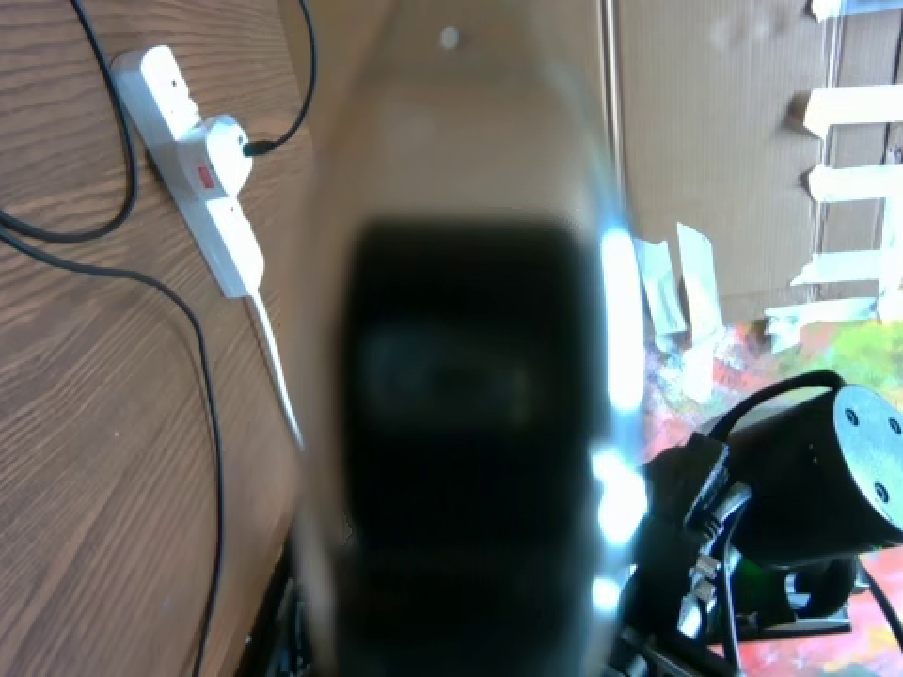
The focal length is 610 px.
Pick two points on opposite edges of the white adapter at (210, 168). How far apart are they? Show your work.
Physical size ~ 19.6 cm
Opposite edges: (147, 49), (262, 265)
Size in the image = sqrt((262 - 147)**2 + (265 - 49)**2) = 245 px
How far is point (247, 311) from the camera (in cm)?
58.1
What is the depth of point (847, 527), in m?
0.21
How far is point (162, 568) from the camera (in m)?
0.40
